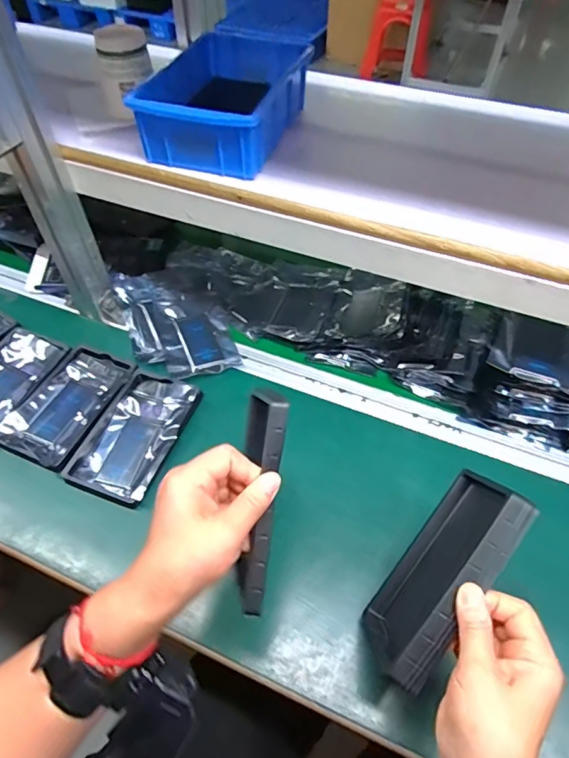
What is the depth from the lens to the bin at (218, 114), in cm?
52.5
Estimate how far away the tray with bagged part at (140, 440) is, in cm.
55.5
